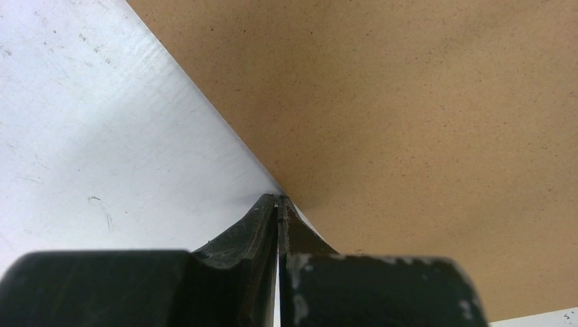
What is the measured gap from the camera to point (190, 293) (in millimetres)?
38

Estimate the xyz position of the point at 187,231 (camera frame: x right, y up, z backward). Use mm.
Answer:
(-52, -34, -155)

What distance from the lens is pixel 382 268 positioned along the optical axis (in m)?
0.032

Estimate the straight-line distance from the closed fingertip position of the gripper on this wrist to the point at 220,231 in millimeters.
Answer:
35

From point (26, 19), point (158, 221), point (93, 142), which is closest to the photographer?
point (26, 19)

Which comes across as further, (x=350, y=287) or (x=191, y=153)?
(x=191, y=153)

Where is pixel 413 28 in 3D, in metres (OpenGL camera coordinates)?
(0.046, 0.050, -0.106)

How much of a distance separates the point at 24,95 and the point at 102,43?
40 mm

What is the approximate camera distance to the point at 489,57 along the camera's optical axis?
0.111 m

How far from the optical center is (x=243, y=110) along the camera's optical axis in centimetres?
12.2

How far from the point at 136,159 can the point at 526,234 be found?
20.1 cm

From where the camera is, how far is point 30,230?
149mm

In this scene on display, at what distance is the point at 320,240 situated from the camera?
0.289 feet

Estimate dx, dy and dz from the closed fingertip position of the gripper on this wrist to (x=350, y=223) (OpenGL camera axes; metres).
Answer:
(0.038, -0.012, -0.005)

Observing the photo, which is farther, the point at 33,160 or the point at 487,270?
the point at 487,270

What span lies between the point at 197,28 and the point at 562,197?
7.14 inches

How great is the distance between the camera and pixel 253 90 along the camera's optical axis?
0.117 metres

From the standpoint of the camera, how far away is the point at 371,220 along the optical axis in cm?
15.2

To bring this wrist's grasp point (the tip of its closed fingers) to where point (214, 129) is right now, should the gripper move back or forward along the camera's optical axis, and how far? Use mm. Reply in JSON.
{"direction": "back", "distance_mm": 22}

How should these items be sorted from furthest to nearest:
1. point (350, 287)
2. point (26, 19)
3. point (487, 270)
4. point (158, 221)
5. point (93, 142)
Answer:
point (487, 270), point (158, 221), point (93, 142), point (26, 19), point (350, 287)

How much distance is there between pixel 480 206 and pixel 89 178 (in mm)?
188

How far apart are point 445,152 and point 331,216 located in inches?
2.41

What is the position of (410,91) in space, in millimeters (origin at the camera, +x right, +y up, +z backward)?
(49, 30, -117)

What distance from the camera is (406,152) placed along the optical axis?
5.17 inches

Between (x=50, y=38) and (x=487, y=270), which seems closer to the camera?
(x=50, y=38)

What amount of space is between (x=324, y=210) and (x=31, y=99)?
0.135 m

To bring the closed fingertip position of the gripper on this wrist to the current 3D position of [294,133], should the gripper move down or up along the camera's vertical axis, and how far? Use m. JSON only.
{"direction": "up", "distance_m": 0.031}
